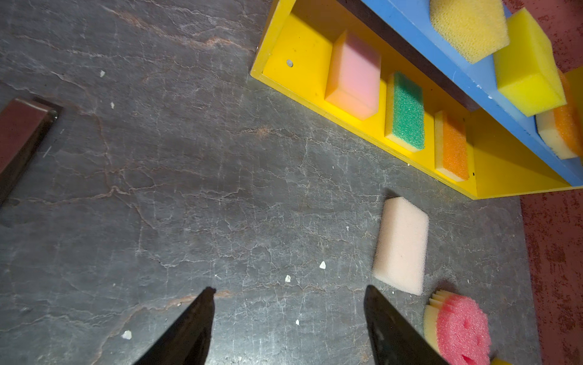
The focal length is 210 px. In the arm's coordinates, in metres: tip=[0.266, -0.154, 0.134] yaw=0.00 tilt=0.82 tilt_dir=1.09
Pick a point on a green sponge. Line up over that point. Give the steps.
Green sponge: at (404, 124)
Where the gripper would land: (229, 265)
Offset right in the picture ≈ 0.252 m
Offset up in the picture ≈ 0.186 m
Picture right, in the arm's axes = (cos(yaw), sin(yaw)) = (cos(0.00), sin(0.00)) = (1.000, 0.000)
Picture up, in the arm's axes = (-sin(yaw), cos(yaw)) = (0.000, 1.000)
Move = offset right · picture right + offset up · picture up = 0.252 · (1.000, 0.000) + 0.186 · (0.000, 1.000) = (0.252, 0.186) m
Target = tip + move = (0.266, -0.154) + (0.252, 0.186) = (0.518, 0.032) m
Distance to move = √(0.252² + 0.186²) = 0.313 m
Already lined up (within 0.02 m)? 0.313 ≥ 0.02, so no
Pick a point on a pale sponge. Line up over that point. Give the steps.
Pale sponge: at (401, 245)
Where the gripper would land: (229, 265)
Offset right in the picture ≈ 0.224 m
Offset up in the picture ≈ 0.015 m
Picture right, in the arm's axes = (cos(yaw), sin(yaw)) = (cos(0.00), sin(0.00)) = (1.000, 0.000)
Picture up, in the arm's axes = (-sin(yaw), cos(yaw)) = (0.000, 1.000)
Move = offset right · picture right + offset up · picture up = 0.224 · (1.000, 0.000) + 0.015 · (0.000, 1.000) = (0.224, 0.015) m
Target = tip + move = (0.266, -0.154) + (0.224, 0.015) = (0.490, -0.139) m
Distance to move = √(0.224² + 0.015²) = 0.225 m
Already lined up (within 0.02 m)? 0.225 ≥ 0.02, so no
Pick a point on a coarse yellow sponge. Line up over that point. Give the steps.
Coarse yellow sponge: at (468, 22)
Where the gripper would land: (229, 265)
Offset right in the picture ≈ 0.148 m
Offset up in the picture ≈ 0.187 m
Picture right, in the arm's axes = (cos(yaw), sin(yaw)) = (cos(0.00), sin(0.00)) = (1.000, 0.000)
Picture up, in the arm's axes = (-sin(yaw), cos(yaw)) = (0.000, 1.000)
Move = offset right · picture right + offset up · picture up = 0.148 · (1.000, 0.000) + 0.187 · (0.000, 1.000) = (0.148, 0.187) m
Target = tip + move = (0.266, -0.154) + (0.148, 0.187) = (0.414, 0.033) m
Distance to move = √(0.148² + 0.187²) = 0.238 m
Already lined up (within 0.02 m)? 0.238 ≥ 0.02, so no
